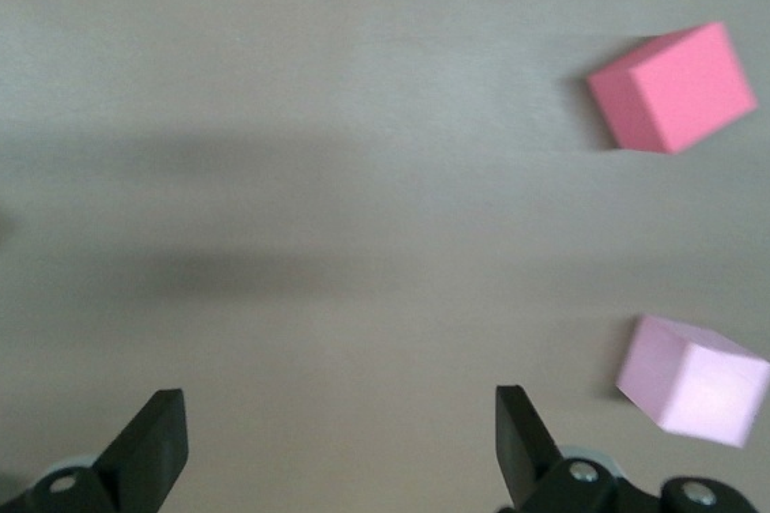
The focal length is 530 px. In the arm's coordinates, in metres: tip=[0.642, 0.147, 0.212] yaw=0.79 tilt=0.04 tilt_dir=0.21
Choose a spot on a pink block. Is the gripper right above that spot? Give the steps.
Pink block: at (678, 87)
Spot straight below the gripper: (348, 242)
Gap right in the picture ≈ 0.203 m
Gap up in the picture ≈ 0.105 m
Picture right, in the arm's axes = (cos(yaw), sin(yaw)) = (cos(0.79), sin(0.79)) = (0.704, 0.710)
Picture up, in the arm's axes = (-sin(yaw), cos(yaw)) = (-0.710, 0.704)
Move = gap right × picture right + gap up × picture up = 0.203 × (0.704, 0.710) + 0.105 × (-0.710, 0.704) = (0.068, 0.218) m
Goal = tip + move = (0.642, 0.147) + (0.068, 0.218) = (0.710, 0.365) m
Length of the move = √(0.068² + 0.218²) = 0.228 m
Lined up (within 0.02 m)? 0.228 ≥ 0.02, so no
